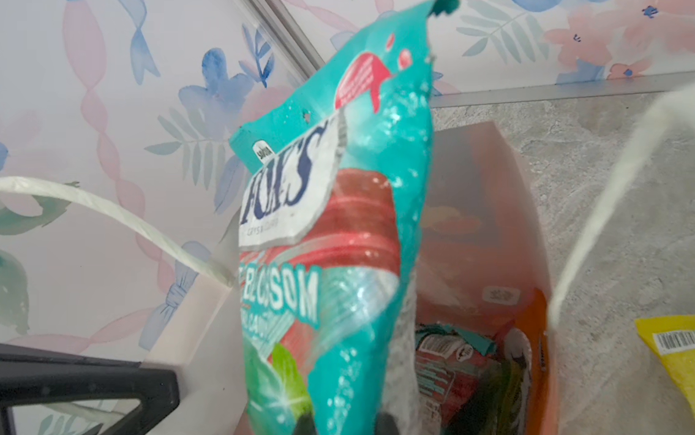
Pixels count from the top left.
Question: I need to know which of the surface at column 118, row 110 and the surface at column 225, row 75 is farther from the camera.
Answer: The surface at column 225, row 75 sits farther back.

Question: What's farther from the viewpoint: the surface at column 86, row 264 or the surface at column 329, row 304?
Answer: The farther one is the surface at column 86, row 264.

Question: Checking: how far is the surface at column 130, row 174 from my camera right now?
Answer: I'd estimate 0.501 m.

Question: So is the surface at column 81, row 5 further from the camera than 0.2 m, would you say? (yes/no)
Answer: yes

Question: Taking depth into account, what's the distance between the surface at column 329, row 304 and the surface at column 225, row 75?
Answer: It's about 0.572 m.

